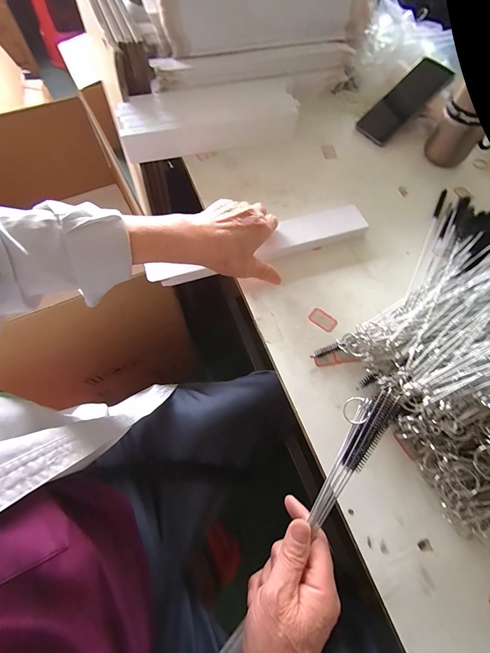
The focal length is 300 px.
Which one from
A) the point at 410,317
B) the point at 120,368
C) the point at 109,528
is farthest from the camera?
the point at 120,368

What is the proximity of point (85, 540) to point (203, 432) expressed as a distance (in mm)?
233

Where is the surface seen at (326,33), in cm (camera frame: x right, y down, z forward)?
(14.5, -52.1, 53.0)

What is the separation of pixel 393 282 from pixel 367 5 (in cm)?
58.5

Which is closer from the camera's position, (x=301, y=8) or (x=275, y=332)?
(x=275, y=332)

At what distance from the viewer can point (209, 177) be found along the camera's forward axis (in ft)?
1.70

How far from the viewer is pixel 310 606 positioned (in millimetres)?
247

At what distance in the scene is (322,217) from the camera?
1.511ft

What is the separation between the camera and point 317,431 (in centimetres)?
34.5

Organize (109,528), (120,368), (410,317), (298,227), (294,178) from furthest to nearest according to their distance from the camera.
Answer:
(120,368)
(294,178)
(298,227)
(410,317)
(109,528)

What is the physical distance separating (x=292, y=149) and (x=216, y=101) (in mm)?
154

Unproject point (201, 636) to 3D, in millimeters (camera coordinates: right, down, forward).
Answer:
(-51, 364, 351)

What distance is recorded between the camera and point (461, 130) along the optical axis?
0.48m

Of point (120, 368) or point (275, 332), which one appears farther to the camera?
point (120, 368)

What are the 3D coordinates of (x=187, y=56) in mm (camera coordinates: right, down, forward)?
(-103, -484, 534)

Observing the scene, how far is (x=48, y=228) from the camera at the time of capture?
0.946 feet

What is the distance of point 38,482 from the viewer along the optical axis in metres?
0.22

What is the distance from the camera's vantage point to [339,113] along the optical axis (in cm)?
58.7

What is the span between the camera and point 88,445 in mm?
275

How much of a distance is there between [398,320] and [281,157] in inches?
14.05

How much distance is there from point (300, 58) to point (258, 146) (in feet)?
0.58

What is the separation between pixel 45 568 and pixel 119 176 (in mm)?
983
